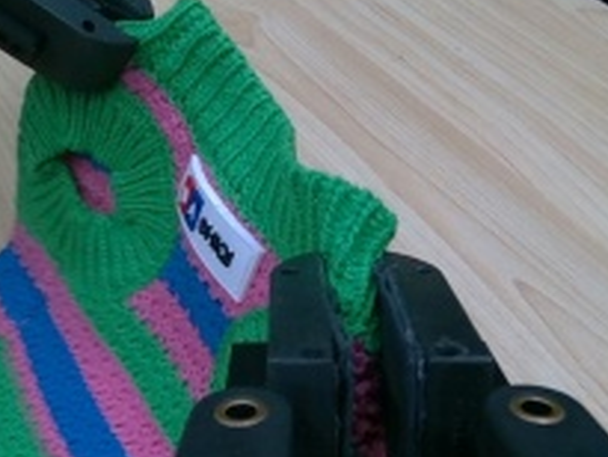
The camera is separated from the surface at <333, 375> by 7.2 cm.
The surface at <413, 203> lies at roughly 25.4 cm from the camera.
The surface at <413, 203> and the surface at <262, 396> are 19.4 cm apart.
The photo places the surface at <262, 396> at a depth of 6.9 cm.
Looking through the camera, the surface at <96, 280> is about 19.2 cm away.
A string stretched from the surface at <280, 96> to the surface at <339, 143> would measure 4.0 cm.
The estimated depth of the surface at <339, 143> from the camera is 27.5 cm.
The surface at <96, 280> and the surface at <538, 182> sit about 17.7 cm from each other.
